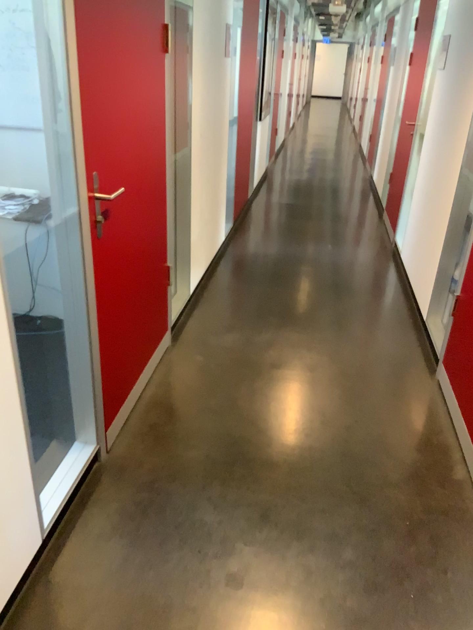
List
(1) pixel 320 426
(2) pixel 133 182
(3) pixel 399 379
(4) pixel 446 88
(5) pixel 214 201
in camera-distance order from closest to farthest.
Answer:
(2) pixel 133 182 → (1) pixel 320 426 → (3) pixel 399 379 → (4) pixel 446 88 → (5) pixel 214 201

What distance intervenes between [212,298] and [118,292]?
1.57 m

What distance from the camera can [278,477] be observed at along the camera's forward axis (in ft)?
6.98

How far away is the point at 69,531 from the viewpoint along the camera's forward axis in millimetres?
1830

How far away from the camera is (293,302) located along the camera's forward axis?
372 centimetres

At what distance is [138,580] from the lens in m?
1.67

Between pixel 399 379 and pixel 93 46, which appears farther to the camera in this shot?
pixel 399 379

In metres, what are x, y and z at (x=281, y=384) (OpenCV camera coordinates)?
(0.24, 0.40, 2.76)

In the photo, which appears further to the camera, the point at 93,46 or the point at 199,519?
the point at 199,519

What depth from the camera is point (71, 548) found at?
1772mm

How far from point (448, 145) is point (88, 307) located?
8.37 feet

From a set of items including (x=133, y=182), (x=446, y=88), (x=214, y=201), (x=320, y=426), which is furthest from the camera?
(x=214, y=201)

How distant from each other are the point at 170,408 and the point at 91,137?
4.28 ft

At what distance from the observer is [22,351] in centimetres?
212

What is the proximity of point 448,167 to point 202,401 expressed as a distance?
81.3 inches

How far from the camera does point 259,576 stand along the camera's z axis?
5.61 feet

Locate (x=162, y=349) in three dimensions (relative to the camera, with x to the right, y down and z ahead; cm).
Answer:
(-40, 23, 292)

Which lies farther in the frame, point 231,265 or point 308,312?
point 231,265

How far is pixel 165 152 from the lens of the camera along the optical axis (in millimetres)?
2551

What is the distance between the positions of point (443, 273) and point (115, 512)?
2255 millimetres

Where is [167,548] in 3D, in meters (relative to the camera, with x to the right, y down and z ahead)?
(-0.23, 0.82, 1.79)

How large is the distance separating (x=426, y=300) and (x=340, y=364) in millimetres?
775

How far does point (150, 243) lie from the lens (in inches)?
92.7
